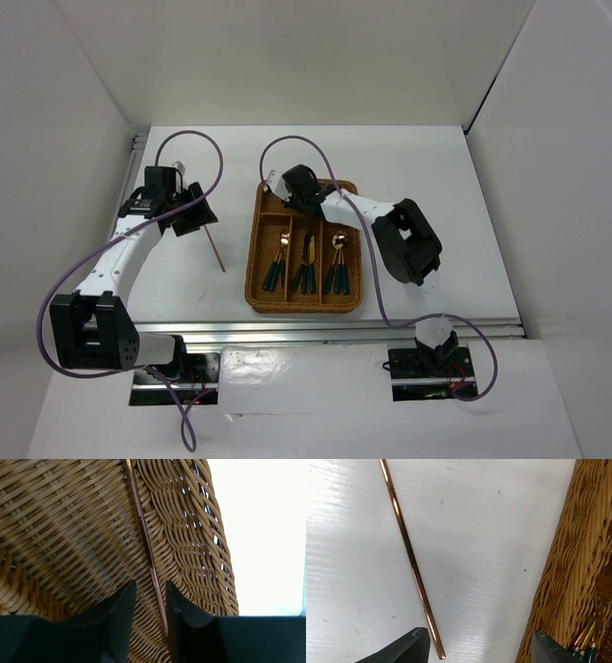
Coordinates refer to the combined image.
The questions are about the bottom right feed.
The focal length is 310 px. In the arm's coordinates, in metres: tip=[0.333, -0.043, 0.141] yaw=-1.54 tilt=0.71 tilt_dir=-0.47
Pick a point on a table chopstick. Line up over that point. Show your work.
Table chopstick: pixel (411, 557)
Going straight down, the gripper lands at: (426, 581)
Offset right in the image ≈ -0.011 m
Offset up in the image ≈ 0.021 m
Image right, in the arm's axes = (cos(yaw), sin(yaw)) = (cos(-1.54), sin(-1.54)) = (0.031, -1.000)
Image up, in the arm's axes = (-sin(yaw), cos(yaw)) = (1.000, 0.031)
Move = offset right × image right + offset up × image up = -0.011 × (0.031, -1.000) + 0.021 × (1.000, 0.031) = (0.021, 0.012) m
New position = tip + move = (0.333, -0.043) + (0.021, 0.012) = (0.354, -0.031) m
Distance to move = √(0.021² + 0.012²) = 0.024 m
Lined up before moving (within 0.02 m)? 0.024 ≥ 0.02, so no
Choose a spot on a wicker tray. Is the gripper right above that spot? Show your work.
Wicker tray: pixel (569, 567)
Going straight down, the gripper lands at: (426, 581)
Offset right in the image ≈ 0.110 m
Offset up in the image ≈ 0.014 m
Image right, in the arm's axes = (cos(yaw), sin(yaw)) = (cos(-1.54), sin(-1.54)) = (0.031, -1.000)
Image up, in the arm's axes = (-sin(yaw), cos(yaw)) = (1.000, 0.031)
Move = offset right × image right + offset up × image up = 0.110 × (0.031, -1.000) + 0.014 × (1.000, 0.031) = (0.017, -0.110) m
New position = tip + move = (0.333, -0.043) + (0.017, -0.110) = (0.350, -0.153) m
Distance to move = √(0.017² + (-0.110)²) = 0.111 m
Lined up (within 0.02 m)? 0.111 ≥ 0.02, so no
